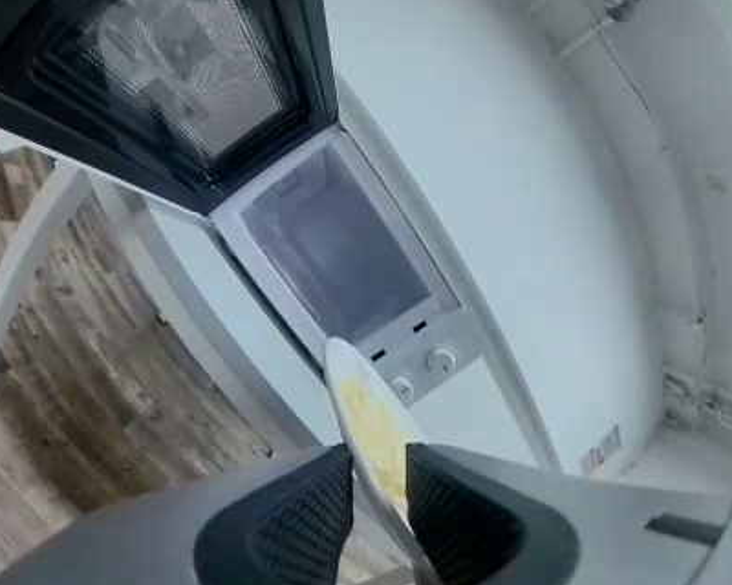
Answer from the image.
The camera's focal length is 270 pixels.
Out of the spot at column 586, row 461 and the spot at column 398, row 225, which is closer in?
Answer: spot at column 398, row 225
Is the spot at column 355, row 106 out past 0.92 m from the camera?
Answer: yes
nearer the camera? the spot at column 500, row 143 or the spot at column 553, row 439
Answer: spot at column 500, row 143
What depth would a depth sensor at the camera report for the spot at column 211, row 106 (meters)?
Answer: 0.23
